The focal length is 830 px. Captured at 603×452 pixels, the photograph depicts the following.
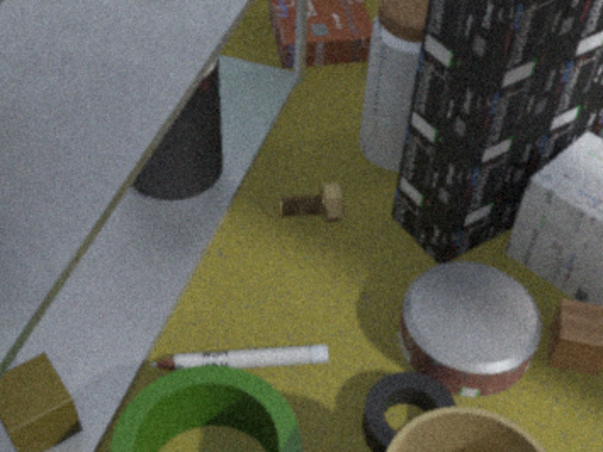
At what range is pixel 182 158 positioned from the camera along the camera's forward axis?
569 mm

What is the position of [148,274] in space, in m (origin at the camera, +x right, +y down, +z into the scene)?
(-0.103, 0.033, 0.557)

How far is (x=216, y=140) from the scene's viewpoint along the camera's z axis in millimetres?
584

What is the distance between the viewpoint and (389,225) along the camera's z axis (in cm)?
60.6

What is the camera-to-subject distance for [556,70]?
1.626ft

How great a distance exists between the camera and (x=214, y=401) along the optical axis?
471 millimetres

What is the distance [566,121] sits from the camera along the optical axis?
54.5 centimetres

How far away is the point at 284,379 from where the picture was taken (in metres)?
0.515

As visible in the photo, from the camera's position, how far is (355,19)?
736mm

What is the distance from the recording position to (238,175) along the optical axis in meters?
0.623
